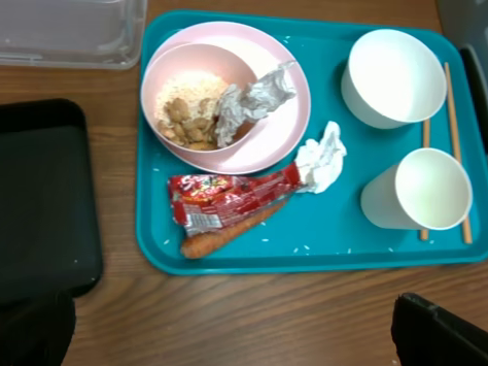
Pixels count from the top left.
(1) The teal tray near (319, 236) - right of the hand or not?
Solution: yes
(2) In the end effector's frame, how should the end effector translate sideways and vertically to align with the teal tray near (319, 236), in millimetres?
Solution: 93 mm right, 137 mm down
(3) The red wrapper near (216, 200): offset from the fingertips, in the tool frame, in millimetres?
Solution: 18 mm left, 89 mm down, 227 mm forward
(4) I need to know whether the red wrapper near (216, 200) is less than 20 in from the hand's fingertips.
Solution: yes
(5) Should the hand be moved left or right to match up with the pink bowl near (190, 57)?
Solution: left
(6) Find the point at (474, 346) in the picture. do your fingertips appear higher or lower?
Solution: higher
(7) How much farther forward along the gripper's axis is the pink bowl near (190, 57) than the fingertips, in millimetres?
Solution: 306 mm
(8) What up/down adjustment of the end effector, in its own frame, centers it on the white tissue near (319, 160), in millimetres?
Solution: 64 mm down
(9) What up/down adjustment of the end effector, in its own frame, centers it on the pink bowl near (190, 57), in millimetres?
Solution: 39 mm up
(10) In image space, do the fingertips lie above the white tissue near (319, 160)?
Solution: no
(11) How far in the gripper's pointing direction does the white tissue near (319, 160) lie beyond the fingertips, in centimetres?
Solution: 27.2 cm
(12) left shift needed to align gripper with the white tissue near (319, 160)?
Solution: no
